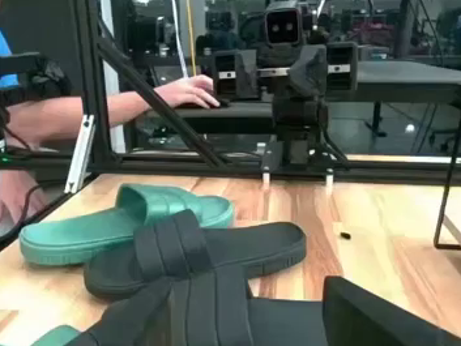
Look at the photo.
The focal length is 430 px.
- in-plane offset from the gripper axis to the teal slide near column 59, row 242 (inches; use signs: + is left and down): [+7.0, +4.9]
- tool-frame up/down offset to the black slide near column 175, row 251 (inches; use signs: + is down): +4.5
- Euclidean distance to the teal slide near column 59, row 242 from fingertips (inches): 15.2
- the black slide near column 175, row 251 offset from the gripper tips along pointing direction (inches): 10.8
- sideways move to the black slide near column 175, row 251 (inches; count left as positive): +1.9
